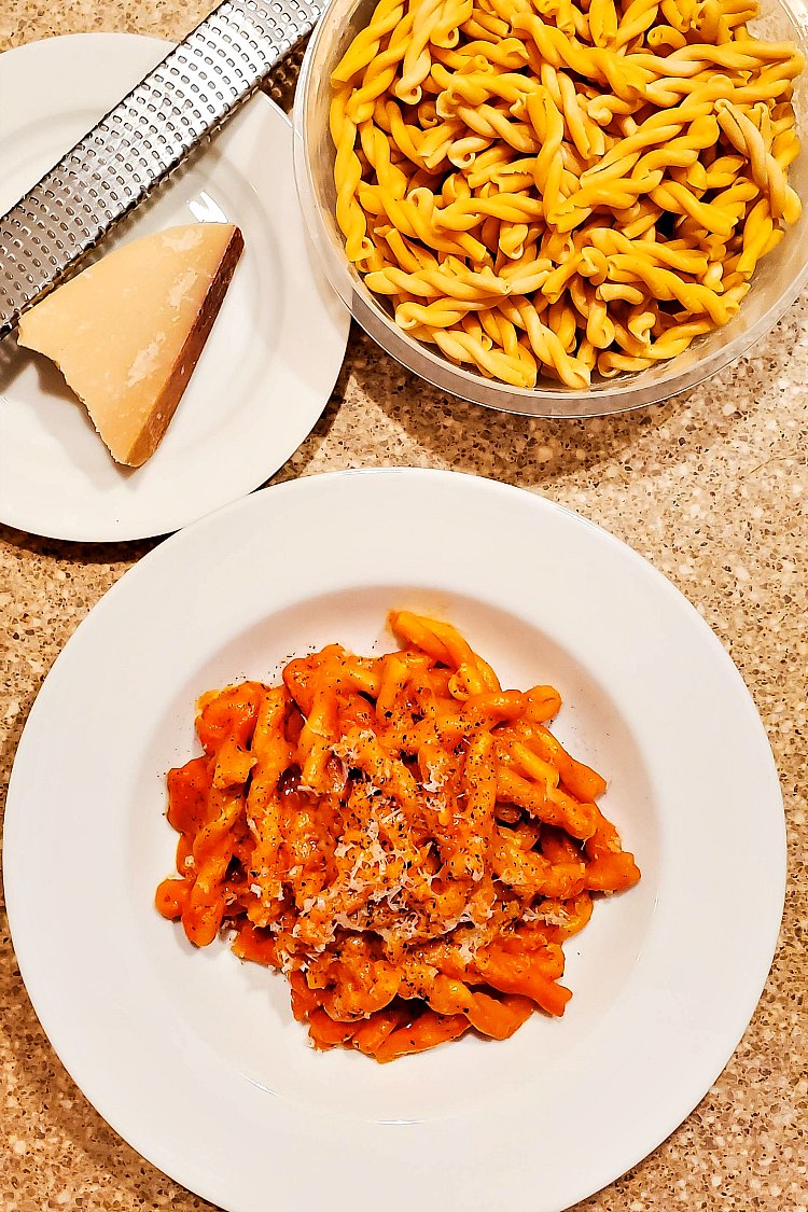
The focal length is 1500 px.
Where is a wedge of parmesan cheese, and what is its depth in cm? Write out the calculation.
Position in the image: (136, 330)
Edge pixels: (87, 409), (202, 223)
Span in the image = sqrt((202 - 87)^2 + (409 - 223)^2) = 219 px
True span ≈ 8.0 cm
Depth = focal length * true span / span in the image = 1500 * 8.0 / 219 = 54.8 cm
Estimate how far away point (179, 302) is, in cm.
55.0
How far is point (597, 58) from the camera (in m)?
0.50
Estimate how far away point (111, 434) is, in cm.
54.8
